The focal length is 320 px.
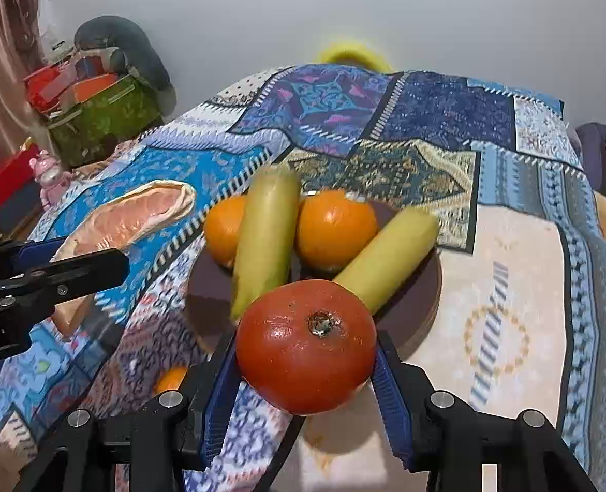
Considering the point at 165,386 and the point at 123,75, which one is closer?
the point at 165,386

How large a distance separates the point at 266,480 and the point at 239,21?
146.1 cm

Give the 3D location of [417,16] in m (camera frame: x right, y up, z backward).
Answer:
(0.421, 0.861, -0.909)

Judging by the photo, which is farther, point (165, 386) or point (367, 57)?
point (367, 57)

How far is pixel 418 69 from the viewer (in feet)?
3.495

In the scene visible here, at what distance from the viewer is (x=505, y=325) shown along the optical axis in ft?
0.628

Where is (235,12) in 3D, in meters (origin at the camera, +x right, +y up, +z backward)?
(-0.280, 0.987, -1.061)

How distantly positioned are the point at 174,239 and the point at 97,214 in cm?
14.5

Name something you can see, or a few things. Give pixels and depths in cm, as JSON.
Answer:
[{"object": "patterned tablecloth", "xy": [510, 332], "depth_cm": 18.6}, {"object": "red tomato", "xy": [308, 345], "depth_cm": 8.9}, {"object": "dark plate", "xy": [416, 301], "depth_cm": 20.2}]

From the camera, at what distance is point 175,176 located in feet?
1.225

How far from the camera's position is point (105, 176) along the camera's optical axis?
0.434 meters

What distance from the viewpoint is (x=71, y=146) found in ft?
3.956

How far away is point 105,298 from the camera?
26.2 centimetres

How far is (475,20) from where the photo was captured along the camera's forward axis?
2.742 feet

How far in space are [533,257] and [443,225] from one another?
0.292 ft

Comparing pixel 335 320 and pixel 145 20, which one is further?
pixel 145 20

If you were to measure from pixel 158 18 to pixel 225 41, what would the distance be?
0.392 m

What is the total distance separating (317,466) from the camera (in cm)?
15.0
